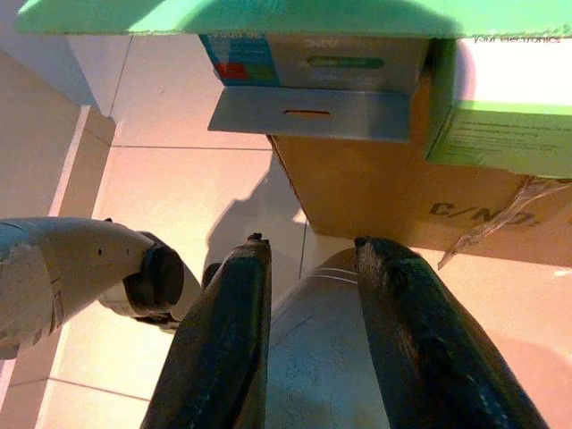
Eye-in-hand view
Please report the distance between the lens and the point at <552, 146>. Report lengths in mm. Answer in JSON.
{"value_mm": 161}
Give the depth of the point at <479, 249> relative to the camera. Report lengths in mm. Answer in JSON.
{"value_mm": 578}
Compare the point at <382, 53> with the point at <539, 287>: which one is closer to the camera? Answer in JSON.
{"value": "point at <382, 53>"}
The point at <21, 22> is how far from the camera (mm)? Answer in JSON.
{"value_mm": 185}
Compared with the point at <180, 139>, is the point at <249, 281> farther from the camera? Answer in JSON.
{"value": false}
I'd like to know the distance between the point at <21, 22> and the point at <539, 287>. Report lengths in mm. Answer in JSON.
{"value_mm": 752}
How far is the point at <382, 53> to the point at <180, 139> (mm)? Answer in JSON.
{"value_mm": 715}
